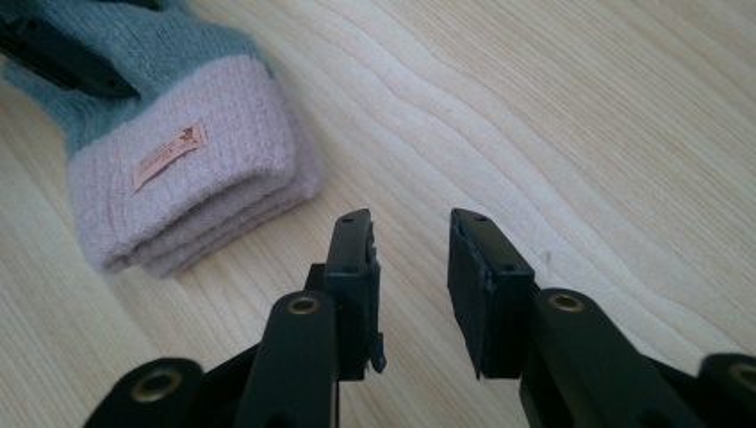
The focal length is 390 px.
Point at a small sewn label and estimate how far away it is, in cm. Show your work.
Pixel: (189, 138)
Endpoints: (134, 177), (204, 130)
Apparent span = sqrt((204 - 134)**2 + (177 - 130)**2) = 84 px
Real span ~ 3.0 cm
Distance from the camera = focal length * real span / apparent span = 390 * 3.0 / 84 = 13.9 cm
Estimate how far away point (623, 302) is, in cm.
15.4
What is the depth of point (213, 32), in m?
0.161
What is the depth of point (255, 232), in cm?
16.0
